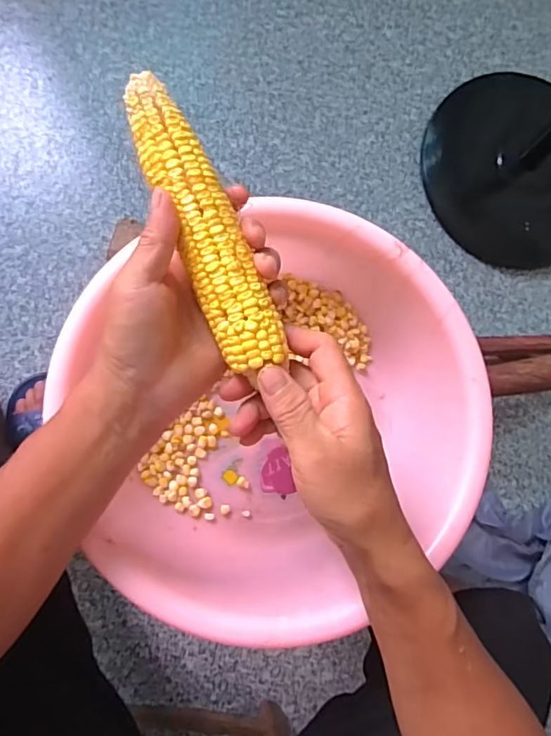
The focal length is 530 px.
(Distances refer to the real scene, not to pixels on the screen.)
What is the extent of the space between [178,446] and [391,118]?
76.2 centimetres

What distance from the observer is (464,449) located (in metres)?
0.403

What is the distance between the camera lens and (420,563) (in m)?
0.310

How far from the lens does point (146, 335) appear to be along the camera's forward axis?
1.004 feet

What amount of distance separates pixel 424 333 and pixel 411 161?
0.624 meters

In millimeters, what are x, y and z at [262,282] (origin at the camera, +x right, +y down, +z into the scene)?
(-8, -52, 325)

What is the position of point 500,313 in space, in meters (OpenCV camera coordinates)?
(0.397, -0.096, 0.935)

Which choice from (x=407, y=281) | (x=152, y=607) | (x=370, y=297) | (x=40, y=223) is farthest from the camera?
(x=40, y=223)

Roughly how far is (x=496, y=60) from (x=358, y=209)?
0.397 m

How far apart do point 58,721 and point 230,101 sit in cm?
88.8

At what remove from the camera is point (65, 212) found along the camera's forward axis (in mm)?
862

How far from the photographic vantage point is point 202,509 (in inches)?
18.23

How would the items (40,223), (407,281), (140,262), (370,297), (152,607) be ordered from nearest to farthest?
1. (140,262)
2. (152,607)
3. (407,281)
4. (370,297)
5. (40,223)

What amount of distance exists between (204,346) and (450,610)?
21.8cm

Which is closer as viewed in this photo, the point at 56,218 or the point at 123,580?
the point at 123,580

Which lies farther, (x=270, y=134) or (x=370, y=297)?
(x=270, y=134)

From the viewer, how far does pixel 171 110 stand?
0.315m

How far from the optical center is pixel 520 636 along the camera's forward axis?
41.3 cm

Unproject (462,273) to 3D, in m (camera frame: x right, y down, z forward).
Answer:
(0.328, -0.166, 0.930)

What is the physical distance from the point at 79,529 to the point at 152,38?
0.881m

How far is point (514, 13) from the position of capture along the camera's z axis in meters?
0.996

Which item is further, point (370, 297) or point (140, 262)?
point (370, 297)

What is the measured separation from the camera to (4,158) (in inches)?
33.64
